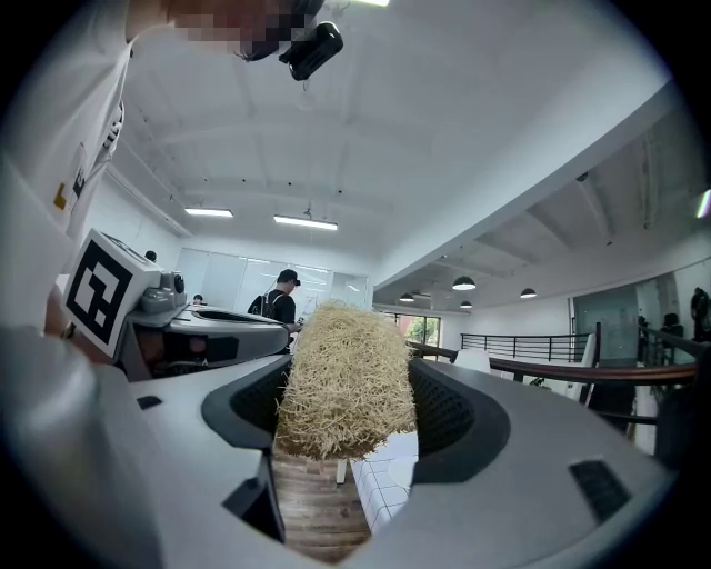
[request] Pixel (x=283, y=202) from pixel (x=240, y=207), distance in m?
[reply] In the real scene, pixel (x=283, y=202) and pixel (x=240, y=207) are separated by 1.30 m, point to point.
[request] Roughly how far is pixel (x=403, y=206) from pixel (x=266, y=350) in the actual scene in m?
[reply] Straight-line distance, pixel (x=403, y=206) to pixel (x=266, y=350): 3.29 m.
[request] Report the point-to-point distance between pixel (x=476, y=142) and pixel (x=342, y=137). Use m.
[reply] The direct distance between pixel (x=476, y=142) and pixel (x=342, y=137) works out to 1.80 m.
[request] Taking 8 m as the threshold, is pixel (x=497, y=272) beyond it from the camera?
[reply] No
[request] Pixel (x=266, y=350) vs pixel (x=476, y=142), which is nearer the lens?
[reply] From the camera's viewpoint, the closer of pixel (x=266, y=350) and pixel (x=476, y=142) is pixel (x=266, y=350).
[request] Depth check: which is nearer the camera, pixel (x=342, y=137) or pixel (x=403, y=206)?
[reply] Looking at pixel (x=342, y=137) and pixel (x=403, y=206), the camera sits closer to pixel (x=342, y=137).
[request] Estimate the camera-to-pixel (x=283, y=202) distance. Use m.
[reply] Pixel (x=283, y=202) sits 3.44 m from the camera.
